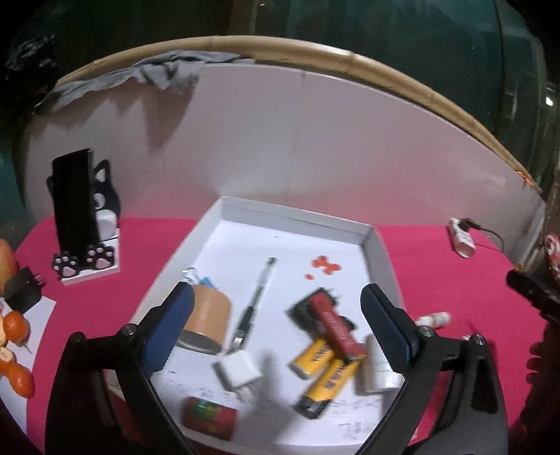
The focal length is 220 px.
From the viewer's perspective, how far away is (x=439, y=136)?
12.14 inches

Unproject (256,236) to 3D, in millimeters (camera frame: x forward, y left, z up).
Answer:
(323, 31, -11)

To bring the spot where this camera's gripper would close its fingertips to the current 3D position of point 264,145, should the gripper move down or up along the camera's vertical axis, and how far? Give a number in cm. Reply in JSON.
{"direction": "up", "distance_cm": 15.4}

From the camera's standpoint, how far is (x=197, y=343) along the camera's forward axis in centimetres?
15.7

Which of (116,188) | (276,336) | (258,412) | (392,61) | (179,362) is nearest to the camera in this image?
(258,412)

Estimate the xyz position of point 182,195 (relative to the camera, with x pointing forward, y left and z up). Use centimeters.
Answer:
(31.5, 14.8, 5.2)

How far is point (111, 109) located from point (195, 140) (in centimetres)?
15.2

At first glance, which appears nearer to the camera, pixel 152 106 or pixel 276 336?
pixel 276 336

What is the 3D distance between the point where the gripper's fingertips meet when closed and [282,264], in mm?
153

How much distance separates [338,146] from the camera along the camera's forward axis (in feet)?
1.003

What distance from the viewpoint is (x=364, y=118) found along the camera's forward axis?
0.929ft

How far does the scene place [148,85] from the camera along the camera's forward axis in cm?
20.8

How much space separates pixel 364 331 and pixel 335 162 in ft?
0.808

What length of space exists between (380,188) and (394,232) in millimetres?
97

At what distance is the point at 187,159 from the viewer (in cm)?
28.4

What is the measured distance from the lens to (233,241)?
0.308 metres

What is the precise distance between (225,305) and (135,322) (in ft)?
0.284

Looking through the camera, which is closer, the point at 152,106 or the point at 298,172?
the point at 152,106

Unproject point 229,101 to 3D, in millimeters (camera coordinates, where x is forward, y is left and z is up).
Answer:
(248, 63, 170)

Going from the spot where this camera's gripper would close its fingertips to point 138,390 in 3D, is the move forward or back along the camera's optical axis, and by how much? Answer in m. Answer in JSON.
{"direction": "back", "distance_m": 0.090}

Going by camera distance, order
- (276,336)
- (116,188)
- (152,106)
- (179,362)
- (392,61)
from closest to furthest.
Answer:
(179,362)
(276,336)
(152,106)
(116,188)
(392,61)

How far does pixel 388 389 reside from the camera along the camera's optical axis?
0.441 ft

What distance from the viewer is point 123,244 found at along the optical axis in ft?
0.868

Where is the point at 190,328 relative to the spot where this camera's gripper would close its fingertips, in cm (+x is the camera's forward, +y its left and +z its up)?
(1.4, 6.7, -4.2)

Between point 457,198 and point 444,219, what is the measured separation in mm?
68

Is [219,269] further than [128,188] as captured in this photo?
No

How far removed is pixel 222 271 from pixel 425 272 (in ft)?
1.050
